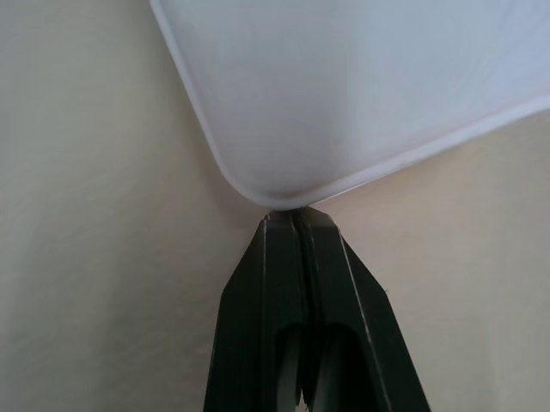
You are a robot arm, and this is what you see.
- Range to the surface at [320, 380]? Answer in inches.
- approximately 2.4 inches
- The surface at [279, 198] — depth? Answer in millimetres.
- approximately 90 millimetres
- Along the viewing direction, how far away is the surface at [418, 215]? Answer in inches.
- approximately 3.9 inches
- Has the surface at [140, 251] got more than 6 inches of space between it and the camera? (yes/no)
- no
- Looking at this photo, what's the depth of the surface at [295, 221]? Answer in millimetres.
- approximately 80 millimetres
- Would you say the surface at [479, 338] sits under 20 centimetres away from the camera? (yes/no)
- yes
